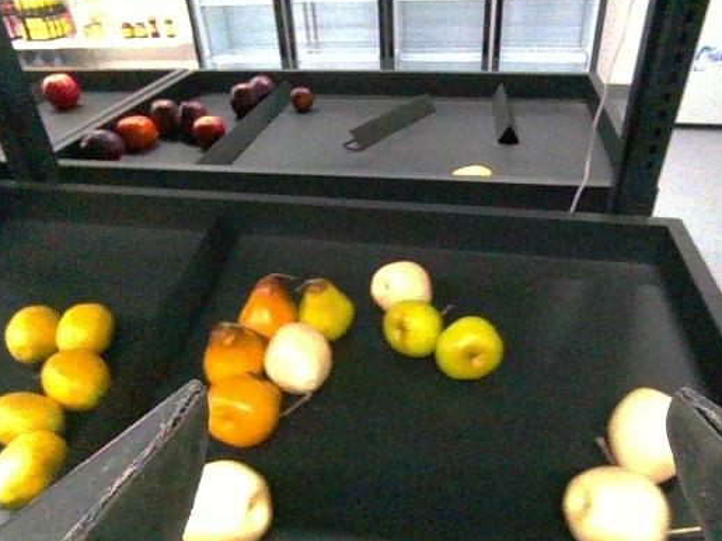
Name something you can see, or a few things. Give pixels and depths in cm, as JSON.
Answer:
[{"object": "lemon", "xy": [75, 377], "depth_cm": 64.5}, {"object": "mango", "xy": [24, 468], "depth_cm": 54.5}]

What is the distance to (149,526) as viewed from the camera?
8.0 cm

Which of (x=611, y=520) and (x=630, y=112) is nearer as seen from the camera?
(x=611, y=520)

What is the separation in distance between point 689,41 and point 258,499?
0.77 metres

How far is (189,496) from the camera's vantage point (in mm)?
92

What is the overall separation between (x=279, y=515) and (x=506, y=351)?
0.34 meters

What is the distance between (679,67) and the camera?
0.75m

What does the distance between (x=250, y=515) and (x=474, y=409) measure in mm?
272

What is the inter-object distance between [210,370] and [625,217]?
640mm

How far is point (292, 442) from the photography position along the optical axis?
604 mm

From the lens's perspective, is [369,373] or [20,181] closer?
[369,373]

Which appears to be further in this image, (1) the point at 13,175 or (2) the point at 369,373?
(1) the point at 13,175

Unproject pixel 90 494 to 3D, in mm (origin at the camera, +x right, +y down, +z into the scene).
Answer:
(-34, 28, 72)

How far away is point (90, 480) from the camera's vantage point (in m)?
0.07

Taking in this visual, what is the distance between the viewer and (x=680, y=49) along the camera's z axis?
733mm

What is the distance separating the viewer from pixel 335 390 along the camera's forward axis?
0.66 meters

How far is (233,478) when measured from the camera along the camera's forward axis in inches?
19.75

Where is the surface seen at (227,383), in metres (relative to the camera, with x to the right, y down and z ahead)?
(-0.142, 0.121, 0.603)
